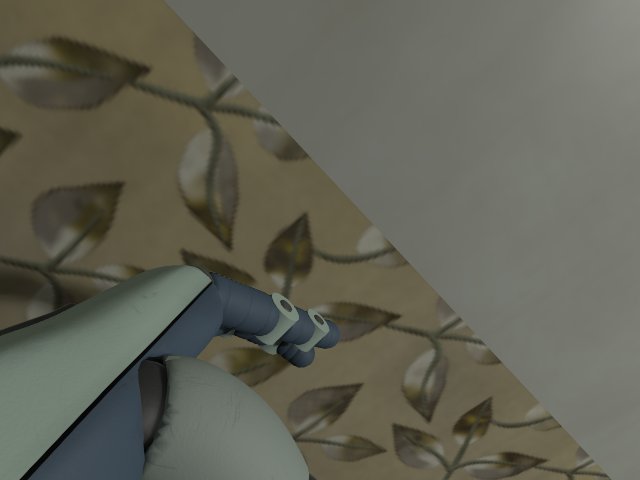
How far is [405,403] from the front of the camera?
0.334 metres

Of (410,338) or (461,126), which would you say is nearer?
(461,126)

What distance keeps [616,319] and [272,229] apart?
0.264 metres

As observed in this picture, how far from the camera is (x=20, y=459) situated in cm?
5.1

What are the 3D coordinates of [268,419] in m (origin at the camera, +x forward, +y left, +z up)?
(0.081, 0.010, -0.034)

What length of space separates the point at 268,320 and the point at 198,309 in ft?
0.140

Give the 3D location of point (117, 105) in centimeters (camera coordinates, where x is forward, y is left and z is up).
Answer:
(22.6, 10.8, 7.2)

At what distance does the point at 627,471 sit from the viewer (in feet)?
1.288

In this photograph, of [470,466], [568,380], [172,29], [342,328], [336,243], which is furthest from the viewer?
[470,466]

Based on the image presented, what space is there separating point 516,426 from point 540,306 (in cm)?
12.0

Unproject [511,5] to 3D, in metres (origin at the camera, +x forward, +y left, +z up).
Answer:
(0.221, -0.100, 0.122)

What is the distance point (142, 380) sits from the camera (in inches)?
2.89

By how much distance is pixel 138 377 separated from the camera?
0.074 meters

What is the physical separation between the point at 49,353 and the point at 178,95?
192mm

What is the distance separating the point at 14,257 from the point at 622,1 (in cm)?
37.3

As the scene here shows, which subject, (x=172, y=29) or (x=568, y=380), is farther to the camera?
(x=568, y=380)

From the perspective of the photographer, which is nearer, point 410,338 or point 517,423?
point 410,338

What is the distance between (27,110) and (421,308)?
0.264m

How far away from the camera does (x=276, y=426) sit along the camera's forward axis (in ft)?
0.269

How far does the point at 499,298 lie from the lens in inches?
11.76

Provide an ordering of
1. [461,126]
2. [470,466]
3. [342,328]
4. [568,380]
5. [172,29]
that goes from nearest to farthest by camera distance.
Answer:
[172,29], [461,126], [342,328], [568,380], [470,466]

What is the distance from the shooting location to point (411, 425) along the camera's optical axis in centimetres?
34.5

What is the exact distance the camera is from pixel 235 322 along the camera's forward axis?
0.430 ft
